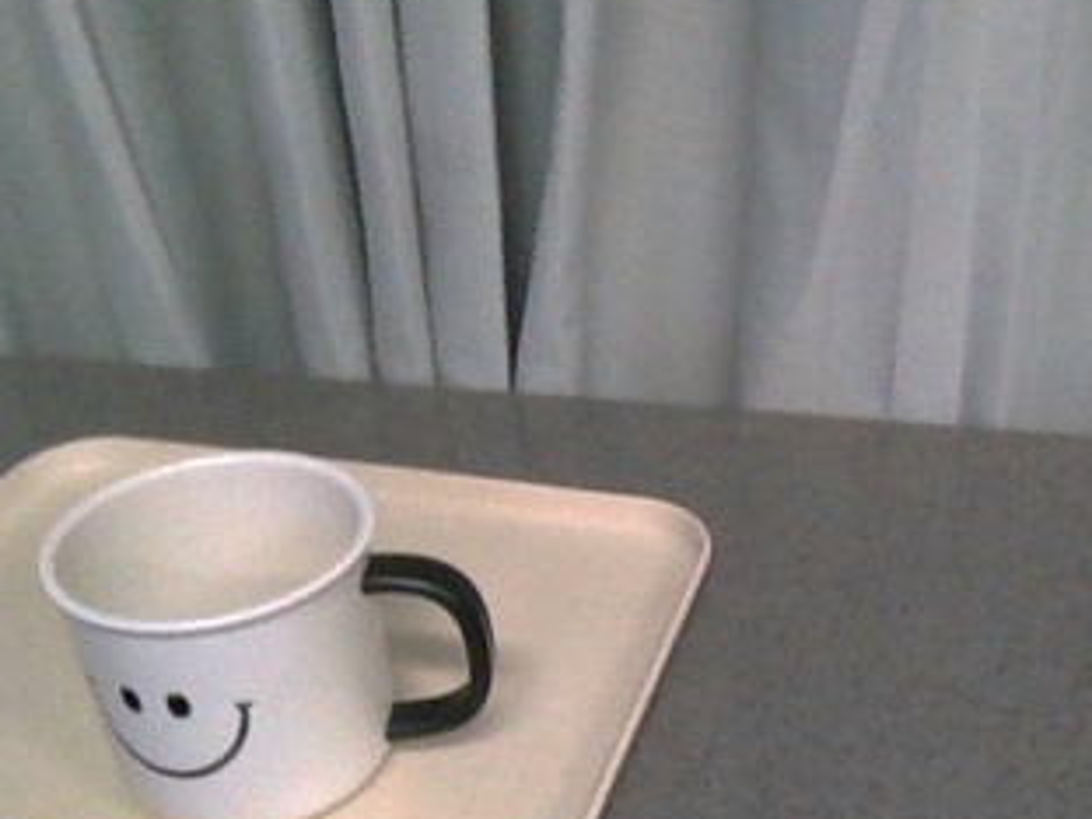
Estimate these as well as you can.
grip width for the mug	10.2 cm
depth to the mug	46.5 cm
